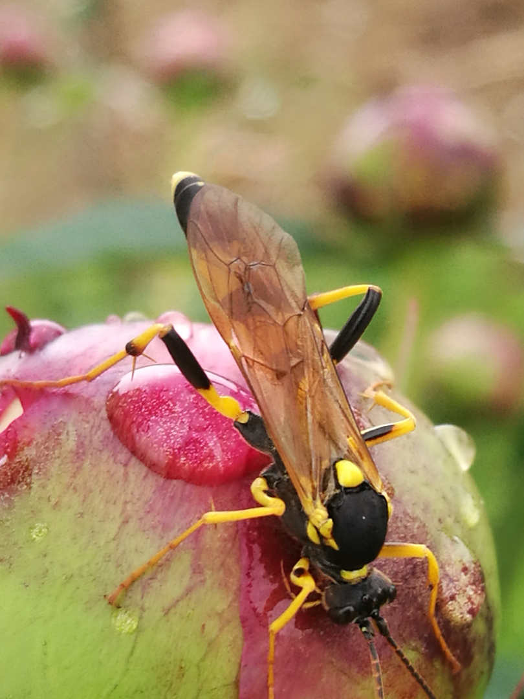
The real width of the blurred flower bud in background at pixel x=413, y=159 is roughly 2.5 cm.
From where the picture was taken, the blurred flower bud in background at pixel x=413, y=159 is about 19.5 cm away.
